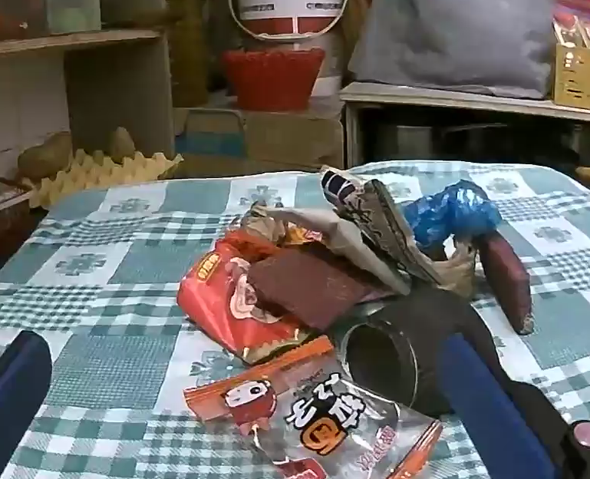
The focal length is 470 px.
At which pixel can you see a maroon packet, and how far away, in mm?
[509, 278], 297 mm

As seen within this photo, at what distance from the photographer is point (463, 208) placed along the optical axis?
12.62 inches

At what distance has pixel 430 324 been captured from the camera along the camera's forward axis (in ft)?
0.797

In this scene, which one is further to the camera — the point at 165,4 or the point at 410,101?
the point at 410,101

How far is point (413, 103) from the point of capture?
919 millimetres

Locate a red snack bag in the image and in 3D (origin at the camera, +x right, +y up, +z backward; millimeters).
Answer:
[235, 296], at (-39, -38, -314)

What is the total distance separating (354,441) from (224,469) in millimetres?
66

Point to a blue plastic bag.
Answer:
(450, 209)

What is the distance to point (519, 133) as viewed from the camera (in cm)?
112.3

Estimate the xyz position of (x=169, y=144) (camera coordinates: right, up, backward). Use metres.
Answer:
(-0.258, 0.195, -0.941)

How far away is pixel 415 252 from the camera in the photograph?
0.305m

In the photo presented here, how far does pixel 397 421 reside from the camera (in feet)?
0.704

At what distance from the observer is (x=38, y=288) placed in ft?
1.216

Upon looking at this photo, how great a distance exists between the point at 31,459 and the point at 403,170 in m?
0.541

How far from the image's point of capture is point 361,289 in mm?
332

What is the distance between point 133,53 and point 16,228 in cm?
47.8

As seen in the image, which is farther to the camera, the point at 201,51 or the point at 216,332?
the point at 201,51

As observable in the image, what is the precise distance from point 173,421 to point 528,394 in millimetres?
208

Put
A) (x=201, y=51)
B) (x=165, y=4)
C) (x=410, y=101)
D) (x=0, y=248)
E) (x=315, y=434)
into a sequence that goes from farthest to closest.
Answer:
1. (x=201, y=51)
2. (x=410, y=101)
3. (x=165, y=4)
4. (x=0, y=248)
5. (x=315, y=434)

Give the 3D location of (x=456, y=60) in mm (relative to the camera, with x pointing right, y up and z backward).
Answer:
(374, 394, -973)
